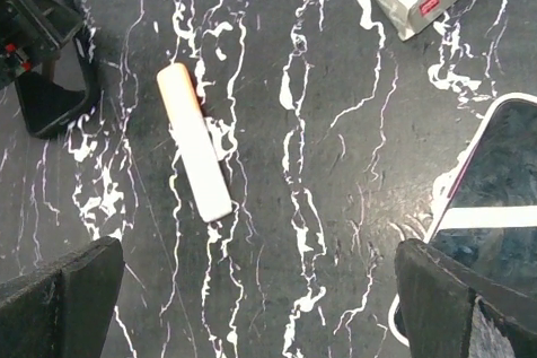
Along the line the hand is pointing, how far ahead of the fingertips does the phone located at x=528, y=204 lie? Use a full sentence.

The forward distance from the fingertips along the approach axis to the phone located at x=528, y=204 is 0.074 meters.

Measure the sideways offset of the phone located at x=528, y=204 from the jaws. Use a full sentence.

Lining my fingers up with the phone located at x=528, y=204 takes a sideways move of 0.138 meters to the right.

